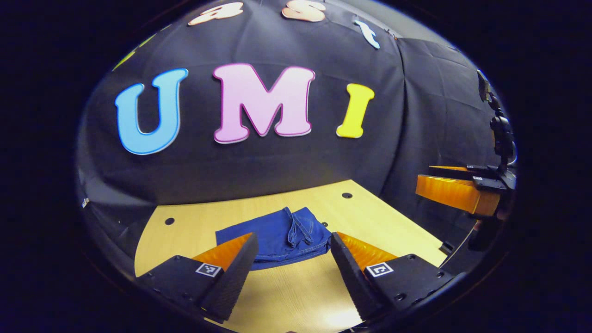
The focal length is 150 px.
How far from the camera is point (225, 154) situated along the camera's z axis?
48.0cm

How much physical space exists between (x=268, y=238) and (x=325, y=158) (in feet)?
1.497

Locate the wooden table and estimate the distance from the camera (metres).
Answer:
(397, 226), 0.470 metres

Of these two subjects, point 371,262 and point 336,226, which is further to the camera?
point 336,226

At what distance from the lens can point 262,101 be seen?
0.427 meters

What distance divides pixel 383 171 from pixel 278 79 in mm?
828

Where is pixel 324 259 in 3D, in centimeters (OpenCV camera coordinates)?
(8.8, 31.2, 36.6)

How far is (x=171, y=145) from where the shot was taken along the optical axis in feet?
1.220

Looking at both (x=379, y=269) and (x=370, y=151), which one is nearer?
(x=379, y=269)

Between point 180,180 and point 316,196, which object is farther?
point 316,196

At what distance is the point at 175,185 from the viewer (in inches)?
17.84

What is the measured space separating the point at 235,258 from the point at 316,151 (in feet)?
1.905

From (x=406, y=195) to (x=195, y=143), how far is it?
112.1 centimetres

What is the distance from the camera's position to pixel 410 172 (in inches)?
27.52

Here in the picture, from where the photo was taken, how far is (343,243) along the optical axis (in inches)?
4.36

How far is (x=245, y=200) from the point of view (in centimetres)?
63.6

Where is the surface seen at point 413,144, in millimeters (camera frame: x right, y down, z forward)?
(701, -165, 667)

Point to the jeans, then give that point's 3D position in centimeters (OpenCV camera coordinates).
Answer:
(273, 236), at (-7.5, 25.3, 44.5)

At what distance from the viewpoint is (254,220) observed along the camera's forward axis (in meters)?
0.513
